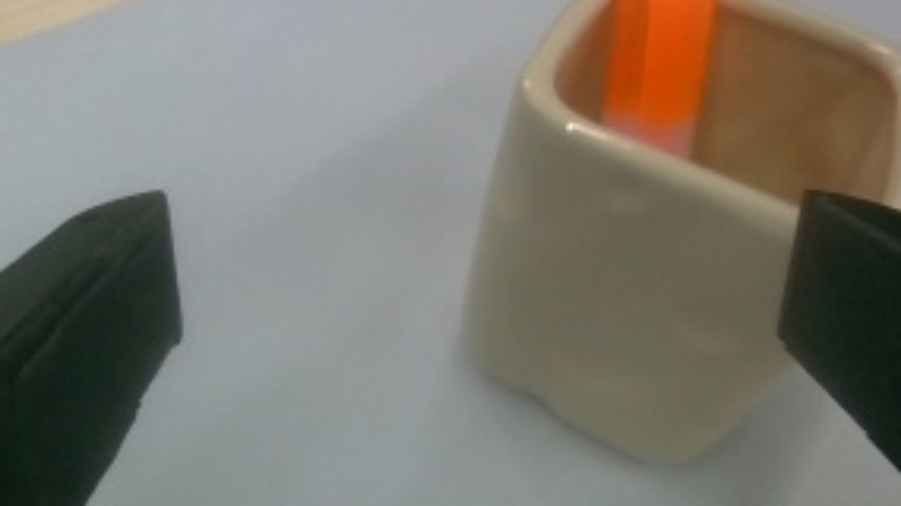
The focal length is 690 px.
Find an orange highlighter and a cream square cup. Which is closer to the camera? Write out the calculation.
Orange highlighter: pixel (665, 11), depth ~ 16.8 cm
Cream square cup: pixel (637, 238), depth ~ 14.1 cm
Compare the depths: 14.1 < 16.8
Closer: cream square cup
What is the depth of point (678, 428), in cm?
17.6
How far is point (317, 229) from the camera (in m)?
0.25
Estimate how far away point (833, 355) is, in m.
0.08
